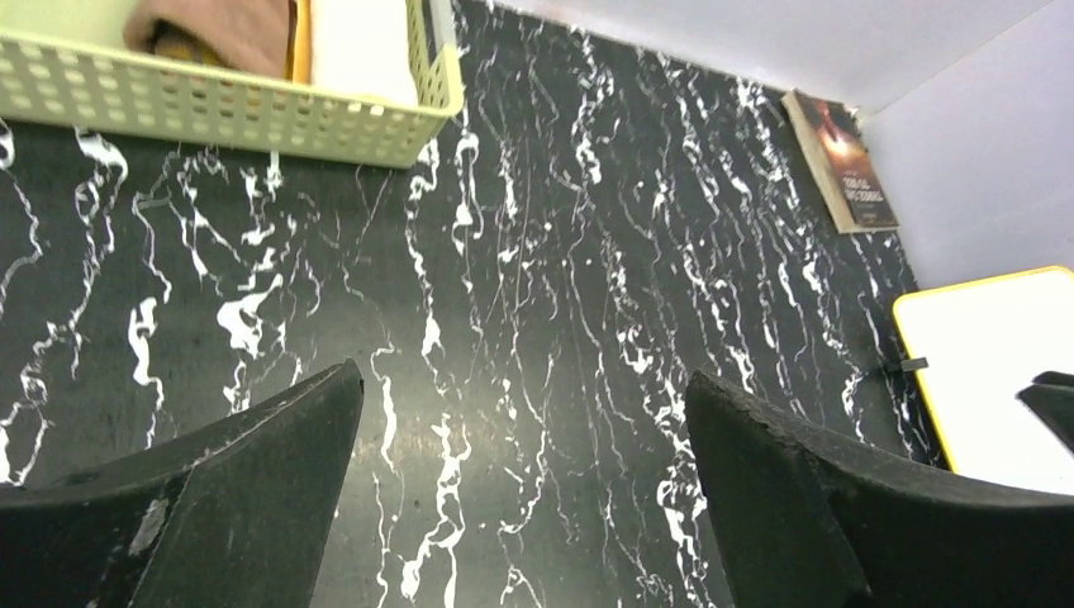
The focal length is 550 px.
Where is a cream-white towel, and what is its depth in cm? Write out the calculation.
Position in the image: (360, 25)
Edges: (312, 53), (408, 53)
Size in the image = 408 − 312 = 96 px
True size ≈ 6.8 cm
Depth = focal length × true size / size in the image = 550 × 6.8 / 96 = 39.0 cm
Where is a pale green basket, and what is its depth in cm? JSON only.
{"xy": [76, 81], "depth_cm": 29.9}
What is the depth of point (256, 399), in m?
0.336
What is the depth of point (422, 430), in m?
0.376
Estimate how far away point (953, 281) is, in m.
0.758
